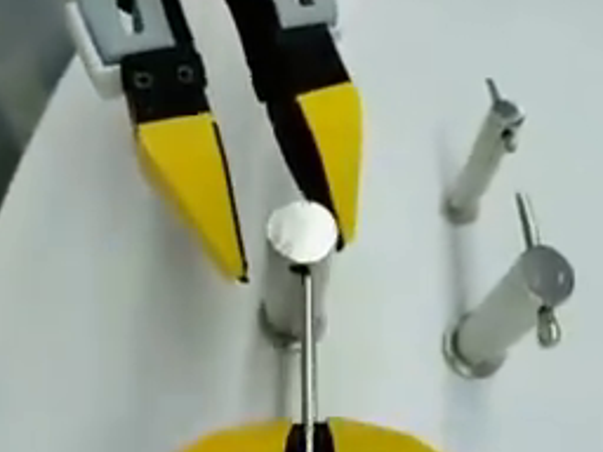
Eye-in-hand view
the spot at pixel 469,314 vs the spot at pixel 118,203 nearer:
spot at pixel 469,314
the spot at pixel 264,318 depth value (cm):
19.0
est. distance the spot at pixel 469,314 to the spot at pixel 264,403 (cm):
8.3
range delta the spot at pixel 74,121 minus the spot at pixel 133,375 (cm):
6.6
distance from camera to the spot at pixel 116,328 (cm):
18.2
the spot at pixel 264,403 z distance from camera (cm):
17.1
point-to-point distance the spot at pixel 118,203–the spot at pixel 116,328 (cm):
6.0
